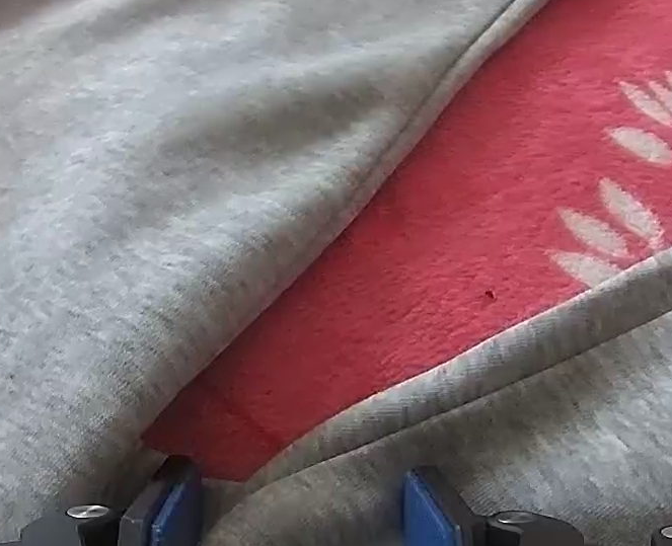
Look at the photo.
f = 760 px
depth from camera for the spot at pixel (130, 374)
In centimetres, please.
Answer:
15.2
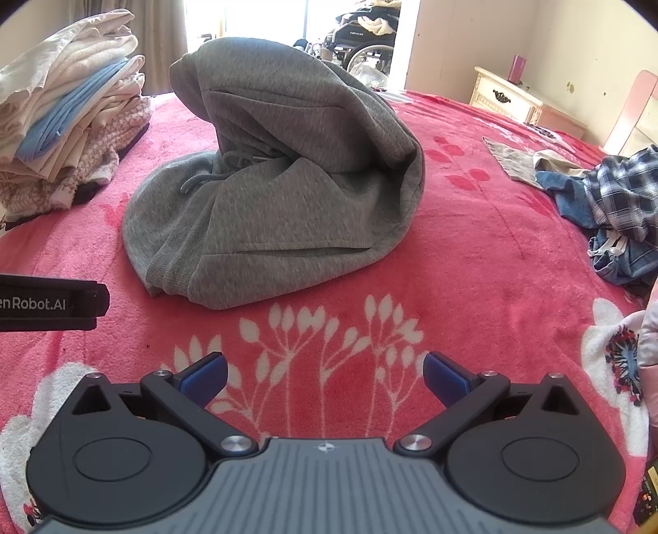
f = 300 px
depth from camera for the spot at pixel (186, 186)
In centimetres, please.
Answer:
26.7
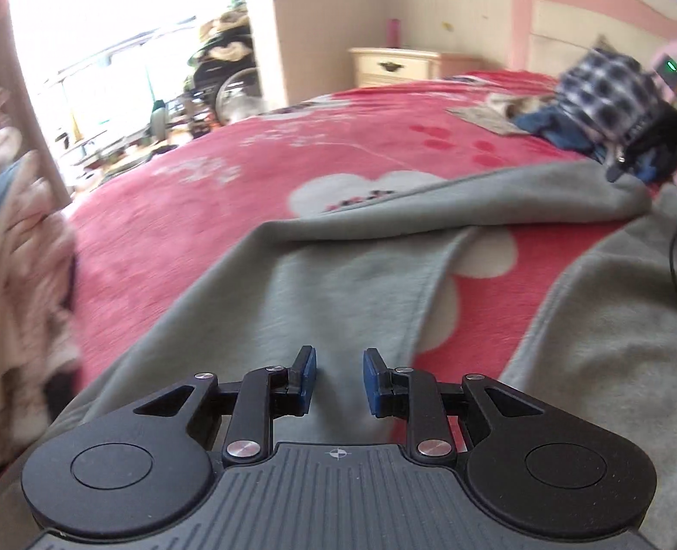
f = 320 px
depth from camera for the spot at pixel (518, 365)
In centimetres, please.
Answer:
16.7
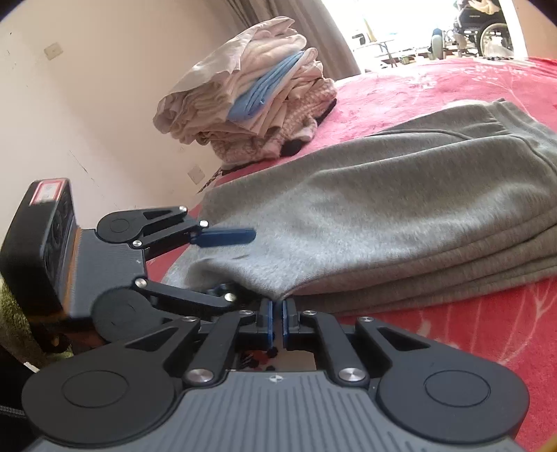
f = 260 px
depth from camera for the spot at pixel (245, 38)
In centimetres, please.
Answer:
36.5
